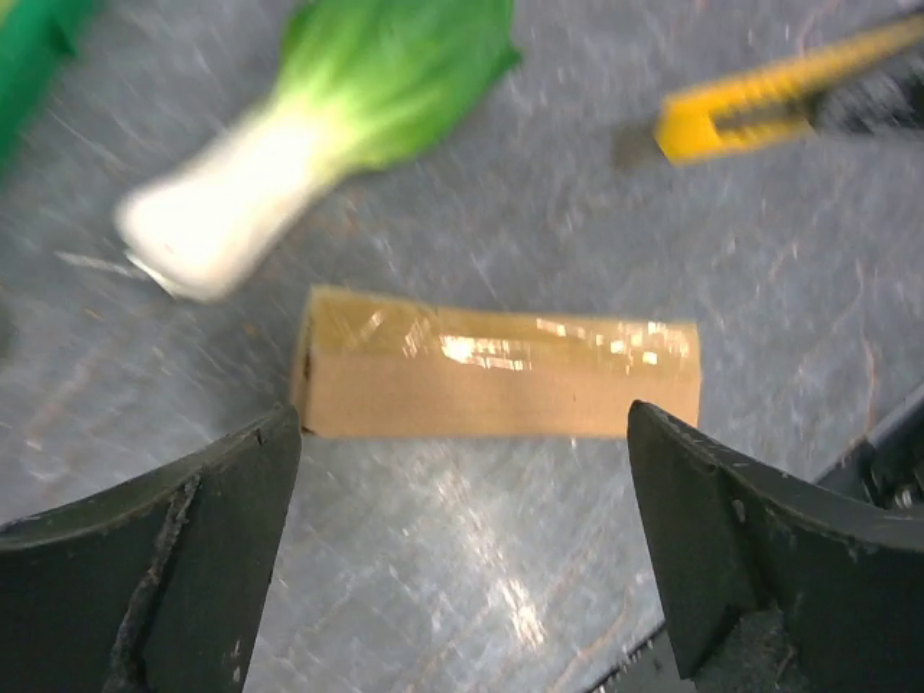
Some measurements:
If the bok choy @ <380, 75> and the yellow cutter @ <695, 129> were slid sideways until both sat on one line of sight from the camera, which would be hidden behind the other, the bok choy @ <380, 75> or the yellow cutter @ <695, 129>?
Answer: the bok choy
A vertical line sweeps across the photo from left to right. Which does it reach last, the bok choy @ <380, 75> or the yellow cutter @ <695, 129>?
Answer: the yellow cutter
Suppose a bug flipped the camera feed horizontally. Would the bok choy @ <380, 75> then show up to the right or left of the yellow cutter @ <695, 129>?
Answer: right
